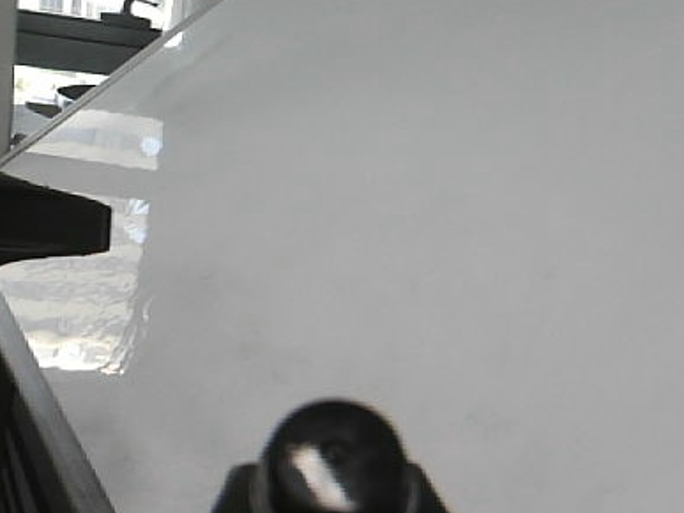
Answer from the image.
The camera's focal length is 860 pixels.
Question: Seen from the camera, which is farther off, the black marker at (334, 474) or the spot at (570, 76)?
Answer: the spot at (570, 76)

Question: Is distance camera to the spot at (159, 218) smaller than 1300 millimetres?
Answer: yes

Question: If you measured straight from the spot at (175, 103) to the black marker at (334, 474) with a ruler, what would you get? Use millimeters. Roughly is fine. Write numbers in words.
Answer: seven hundred fifteen millimetres

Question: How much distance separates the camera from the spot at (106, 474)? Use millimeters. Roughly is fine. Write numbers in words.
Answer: four hundred seventy-two millimetres

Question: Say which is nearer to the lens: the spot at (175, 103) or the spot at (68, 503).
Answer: the spot at (68, 503)

